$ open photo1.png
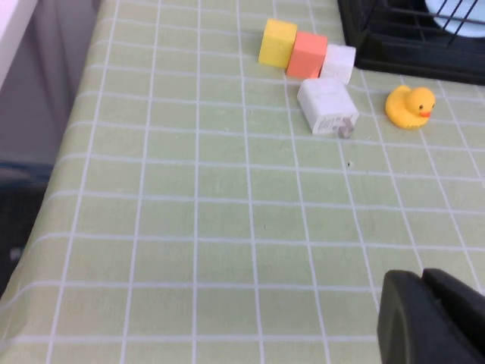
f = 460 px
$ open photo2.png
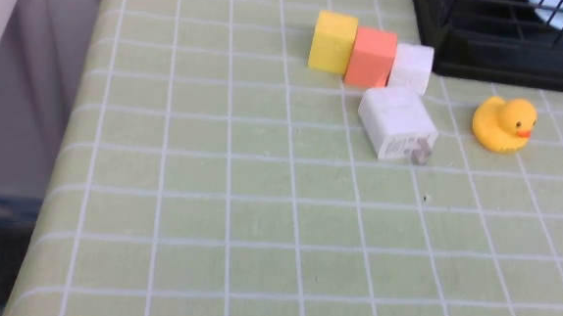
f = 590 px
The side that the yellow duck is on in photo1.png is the right.
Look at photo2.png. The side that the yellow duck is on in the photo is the right.
